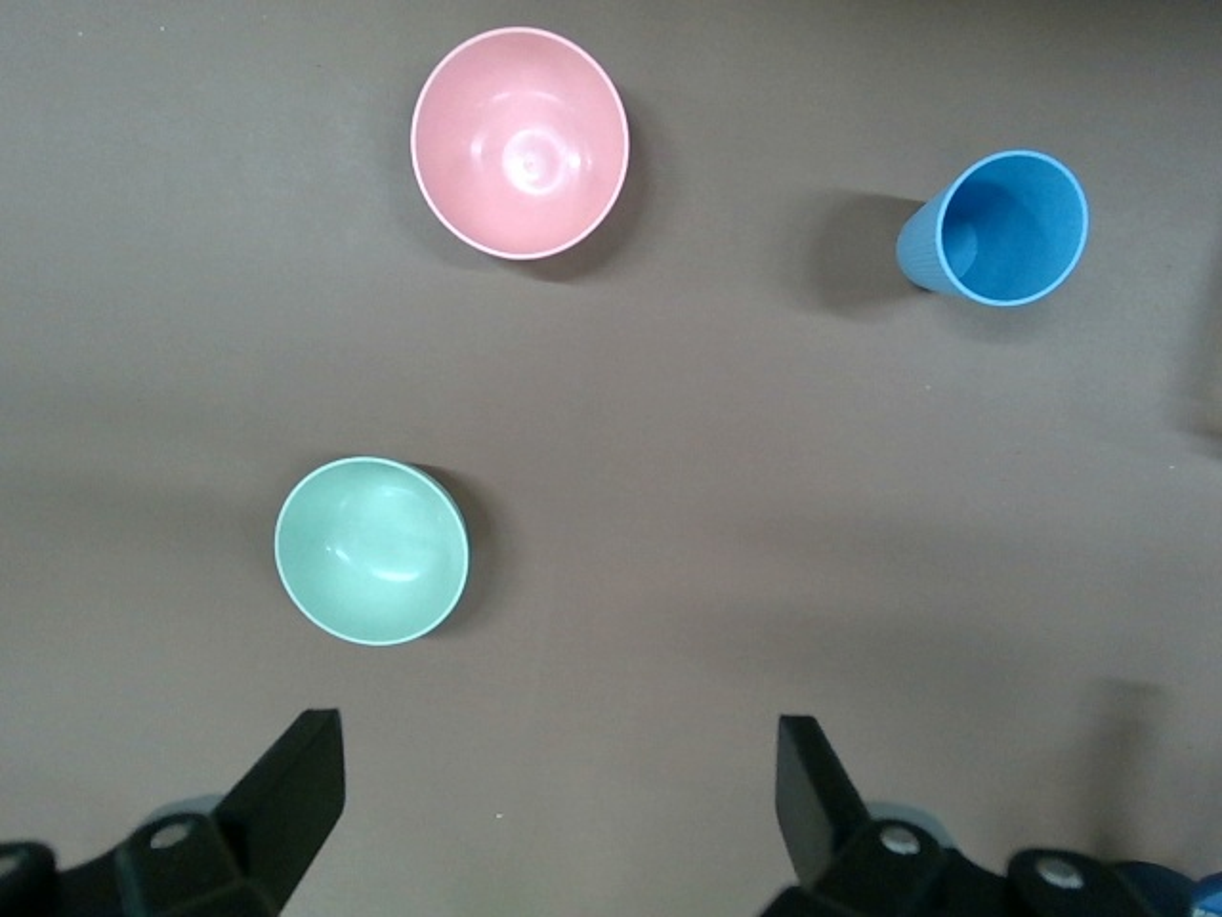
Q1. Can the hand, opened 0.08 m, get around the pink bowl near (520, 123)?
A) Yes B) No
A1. B

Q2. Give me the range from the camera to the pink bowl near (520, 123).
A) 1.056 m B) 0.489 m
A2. B

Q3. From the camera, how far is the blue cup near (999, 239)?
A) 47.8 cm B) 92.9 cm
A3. A

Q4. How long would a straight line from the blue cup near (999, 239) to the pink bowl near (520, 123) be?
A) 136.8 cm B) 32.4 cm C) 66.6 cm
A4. B

